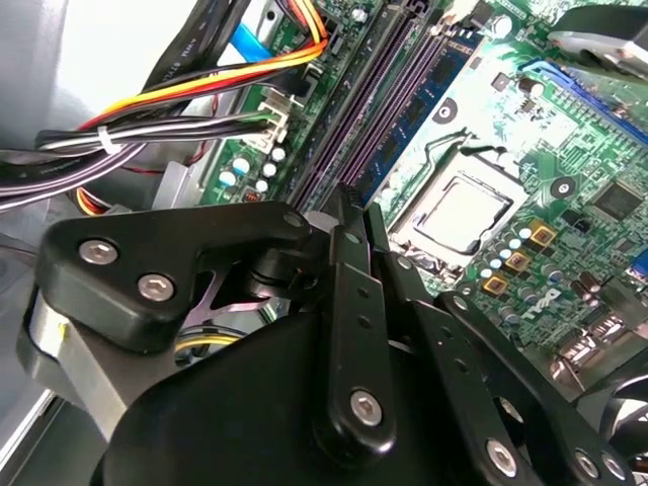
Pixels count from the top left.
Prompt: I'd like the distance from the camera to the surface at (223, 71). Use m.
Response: approx. 0.126 metres

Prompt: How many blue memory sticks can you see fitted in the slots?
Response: One blue stick

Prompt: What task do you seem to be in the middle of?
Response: Working inside a desktop computer

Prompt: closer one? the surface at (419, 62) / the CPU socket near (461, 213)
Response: the surface at (419, 62)

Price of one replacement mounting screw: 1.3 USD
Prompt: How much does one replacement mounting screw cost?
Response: 1.3 USD

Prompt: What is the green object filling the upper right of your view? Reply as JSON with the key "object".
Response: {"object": "computer motherboard"}

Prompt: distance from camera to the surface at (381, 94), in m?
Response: approx. 0.172 metres

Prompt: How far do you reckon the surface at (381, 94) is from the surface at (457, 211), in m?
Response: approx. 0.069 metres

